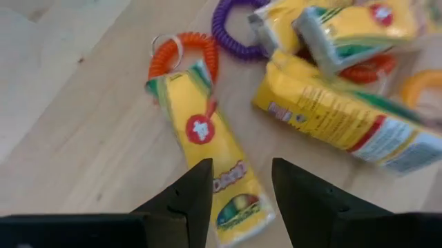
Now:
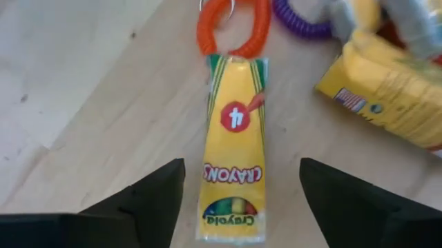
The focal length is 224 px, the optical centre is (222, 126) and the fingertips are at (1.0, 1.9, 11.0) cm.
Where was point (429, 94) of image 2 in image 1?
[338, 103]
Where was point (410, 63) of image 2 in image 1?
[322, 78]
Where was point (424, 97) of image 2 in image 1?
[334, 106]
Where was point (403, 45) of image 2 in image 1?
[316, 63]
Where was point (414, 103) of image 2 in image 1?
[328, 112]
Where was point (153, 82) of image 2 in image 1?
[102, 105]
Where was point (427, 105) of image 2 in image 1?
[337, 113]
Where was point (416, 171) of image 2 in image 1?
[345, 170]
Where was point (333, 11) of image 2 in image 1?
[260, 35]
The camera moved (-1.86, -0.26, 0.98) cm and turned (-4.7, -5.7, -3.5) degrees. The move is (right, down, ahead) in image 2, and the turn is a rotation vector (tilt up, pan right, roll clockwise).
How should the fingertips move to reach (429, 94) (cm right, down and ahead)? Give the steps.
Match in image 1: (338, 103)
Lens distortion: small
With the camera's turn undone = (338, 103) rotated by (4.7, 5.7, 3.5) degrees = (371, 91)
Parallax in x = 371 - 429 = -58 px
Pixels from centre = 371 - 222 = 149 px
Depth = (focal length * move right - pixels from centre * move ahead) / parallax = (224 * (-1.86) - 149 * 0.98) / (-58) = (-416.64 - 146.02) / (-58) = -562.66 / (-58) = 9.7 cm
Right of the camera = (x - centre x) * depth / focal length = (429 - 222) * 9.7 / 224 = 9.0 cm
Down from the camera = (y - centre y) * depth / focal length = (94 - 126) * 9.7 / 224 = -1.4 cm
Offset = (right, down, depth) - fingertips = (9.0, -1.4, 9.7) - (1.0, 1.9, 11.0) = (8.0, -3.3, -1.3) cm
Between the fingers? no
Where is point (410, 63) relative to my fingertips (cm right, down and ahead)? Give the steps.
Match in image 1: (322, 78)
Lens distortion: small
With the camera's turn undone = (322, 78) rotated by (4.7, 5.7, 3.5) degrees = (356, 63)
Parallax in x = 356 - 410 = -54 px
Pixels from centre = 356 - 222 = 134 px
Depth = (focal length * move right - pixels from centre * move ahead) / parallax = (224 * (-1.86) - 134 * 0.98) / (-54) = (-416.64 - 131.32) / (-54) = -547.96 / (-54) = 10.1 cm
Right of the camera = (x - centre x) * depth / focal length = (410 - 222) * 10.1 / 224 = 8.5 cm
Down from the camera = (y - centre y) * depth / focal length = (63 - 126) * 10.1 / 224 = -2.8 cm
Offset = (right, down, depth) - fingertips = (8.5, -2.8, 10.1) - (1.0, 1.9, 11.0) = (7.5, -4.7, -0.9) cm
Between the fingers? no
